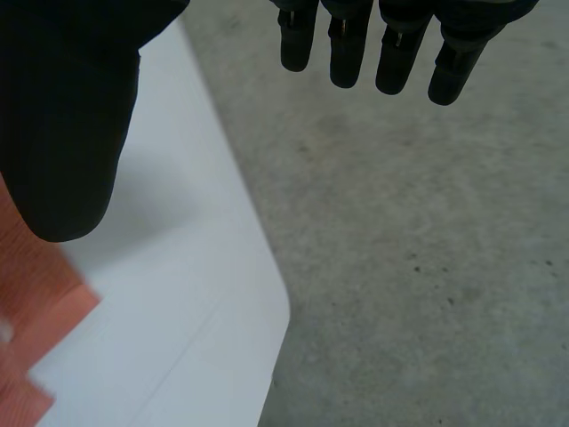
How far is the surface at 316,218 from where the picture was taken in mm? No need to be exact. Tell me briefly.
Approximately 548 millimetres.
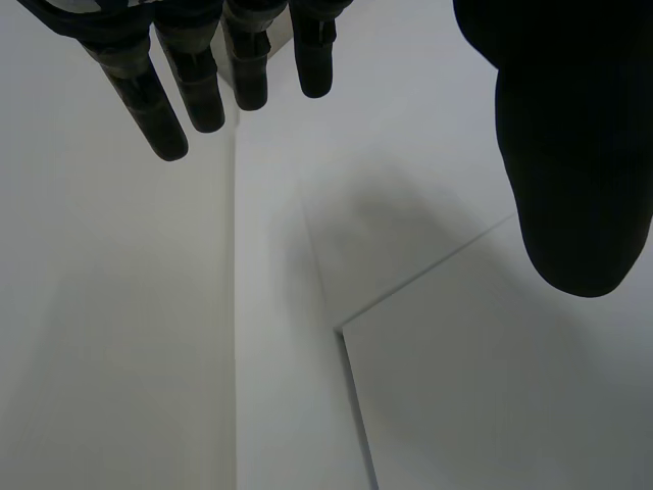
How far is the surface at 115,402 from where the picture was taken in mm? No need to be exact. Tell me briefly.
Approximately 466 millimetres.
